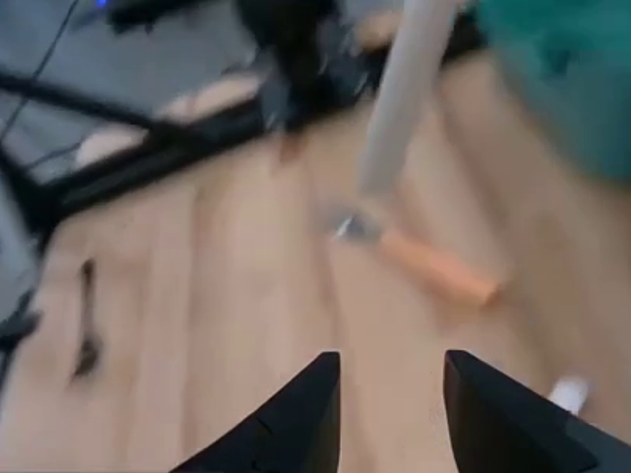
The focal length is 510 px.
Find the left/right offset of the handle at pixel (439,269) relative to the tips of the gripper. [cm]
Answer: 6 cm to the right.
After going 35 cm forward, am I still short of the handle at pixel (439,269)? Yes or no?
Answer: No.
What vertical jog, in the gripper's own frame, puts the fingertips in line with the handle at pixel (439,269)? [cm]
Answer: 7 cm down.
